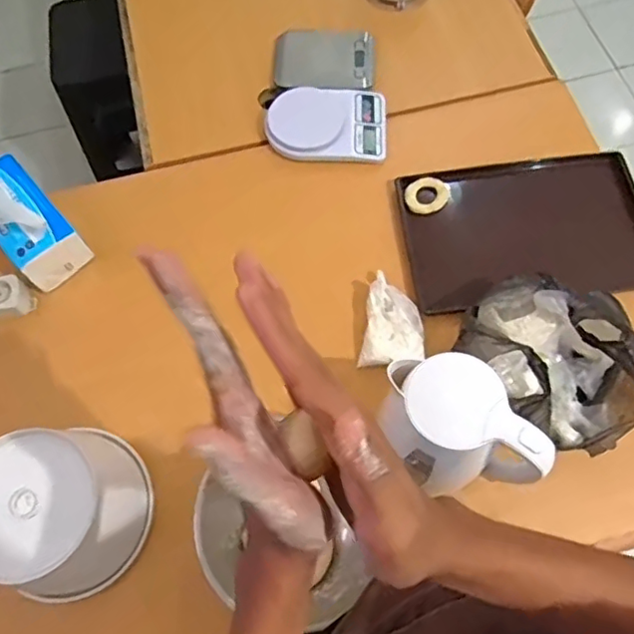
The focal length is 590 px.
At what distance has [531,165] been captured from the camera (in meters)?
0.97

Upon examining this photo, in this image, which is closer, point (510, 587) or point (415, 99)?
point (510, 587)

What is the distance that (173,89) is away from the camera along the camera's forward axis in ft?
3.41

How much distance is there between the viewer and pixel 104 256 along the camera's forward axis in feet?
3.00

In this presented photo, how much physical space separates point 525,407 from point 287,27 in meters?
0.81

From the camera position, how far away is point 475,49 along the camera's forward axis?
1.02m

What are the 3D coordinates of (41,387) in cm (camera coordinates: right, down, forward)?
(-39.9, 10.2, 84.9)

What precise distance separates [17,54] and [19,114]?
0.22 metres

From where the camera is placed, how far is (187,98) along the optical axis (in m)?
1.03

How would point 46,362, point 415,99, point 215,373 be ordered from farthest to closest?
point 415,99 → point 46,362 → point 215,373

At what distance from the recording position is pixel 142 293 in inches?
35.91

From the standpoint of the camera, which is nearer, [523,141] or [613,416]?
[613,416]

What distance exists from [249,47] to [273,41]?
0.04 meters

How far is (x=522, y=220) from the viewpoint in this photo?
3.388ft

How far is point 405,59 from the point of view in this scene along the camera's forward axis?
42.19 inches

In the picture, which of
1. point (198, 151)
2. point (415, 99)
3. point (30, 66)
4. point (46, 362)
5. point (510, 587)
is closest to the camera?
point (510, 587)

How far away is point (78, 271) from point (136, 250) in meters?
0.09

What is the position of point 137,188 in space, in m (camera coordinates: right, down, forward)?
(-0.280, -0.199, 0.912)

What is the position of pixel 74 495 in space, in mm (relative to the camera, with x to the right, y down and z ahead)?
(-274, 202, 662)

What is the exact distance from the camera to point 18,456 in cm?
66.7

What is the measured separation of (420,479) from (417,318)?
0.771ft

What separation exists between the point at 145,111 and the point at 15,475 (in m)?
0.65

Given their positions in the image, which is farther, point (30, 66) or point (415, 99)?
point (30, 66)
